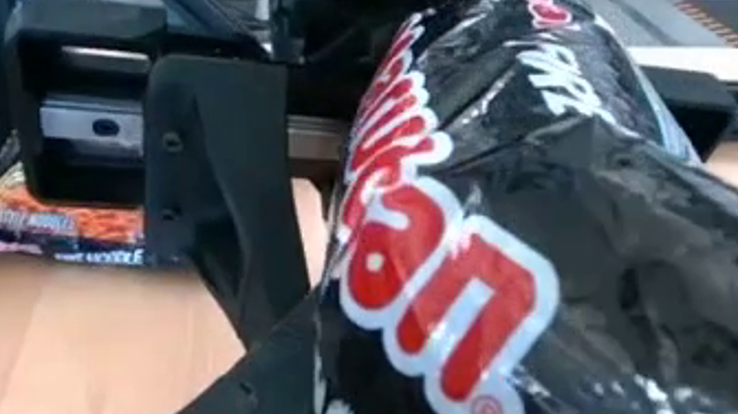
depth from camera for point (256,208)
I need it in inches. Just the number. 5.6
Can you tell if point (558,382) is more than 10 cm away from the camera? No.
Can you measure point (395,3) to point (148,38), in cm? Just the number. 6.0
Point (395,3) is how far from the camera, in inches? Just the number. 6.7
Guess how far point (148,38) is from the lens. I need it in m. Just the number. 0.172
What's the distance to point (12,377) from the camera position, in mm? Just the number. 334
